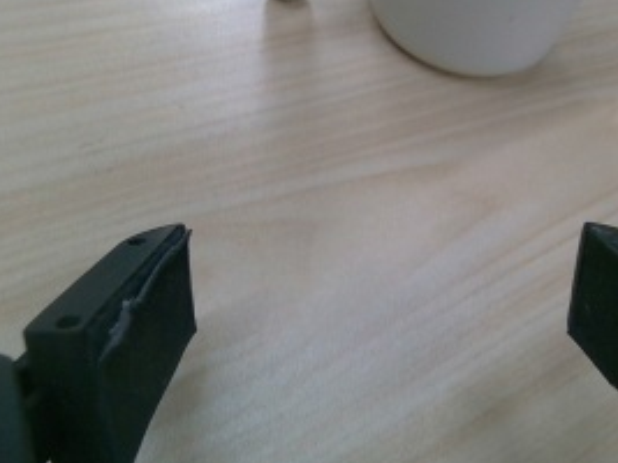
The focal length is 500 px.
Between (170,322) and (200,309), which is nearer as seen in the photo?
(170,322)

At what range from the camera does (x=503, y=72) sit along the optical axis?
0.168 metres

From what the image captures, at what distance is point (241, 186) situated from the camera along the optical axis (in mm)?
141

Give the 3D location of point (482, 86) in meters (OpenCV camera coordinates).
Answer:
(0.060, -0.050, 0.171)

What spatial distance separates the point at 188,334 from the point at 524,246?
0.095m

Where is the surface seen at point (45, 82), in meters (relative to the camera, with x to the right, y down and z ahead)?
(-0.079, -0.045, 0.154)

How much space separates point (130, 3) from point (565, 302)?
16.9 centimetres

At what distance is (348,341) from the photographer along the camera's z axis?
0.399ft

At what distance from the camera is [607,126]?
0.550 feet

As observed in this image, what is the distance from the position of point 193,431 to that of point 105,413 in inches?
1.84

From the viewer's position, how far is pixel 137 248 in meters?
0.084

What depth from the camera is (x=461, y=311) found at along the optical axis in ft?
0.420

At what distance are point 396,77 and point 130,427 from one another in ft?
0.450

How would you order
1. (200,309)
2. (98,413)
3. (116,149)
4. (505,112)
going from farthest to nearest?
(505,112)
(116,149)
(200,309)
(98,413)

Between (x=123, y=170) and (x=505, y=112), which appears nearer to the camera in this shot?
(x=123, y=170)

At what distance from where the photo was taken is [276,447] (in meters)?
0.109

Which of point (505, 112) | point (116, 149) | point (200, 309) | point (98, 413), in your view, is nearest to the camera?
point (98, 413)

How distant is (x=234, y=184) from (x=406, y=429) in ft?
0.253

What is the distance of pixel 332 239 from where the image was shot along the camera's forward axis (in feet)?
0.444

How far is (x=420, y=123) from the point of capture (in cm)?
15.9

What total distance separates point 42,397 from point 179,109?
10.5 cm

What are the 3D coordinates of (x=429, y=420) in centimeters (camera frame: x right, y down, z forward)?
(2.7, 4.3, 11.4)
